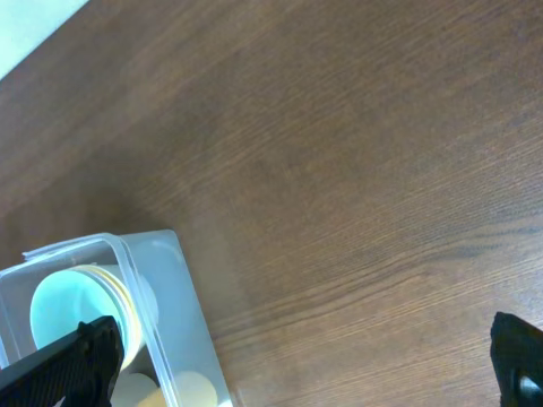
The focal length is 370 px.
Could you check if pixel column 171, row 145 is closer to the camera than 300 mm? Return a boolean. False
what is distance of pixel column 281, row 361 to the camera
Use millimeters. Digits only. 381
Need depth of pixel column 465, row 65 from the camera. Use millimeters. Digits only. 294
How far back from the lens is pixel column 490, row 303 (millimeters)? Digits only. 304
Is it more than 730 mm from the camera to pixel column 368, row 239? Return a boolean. False
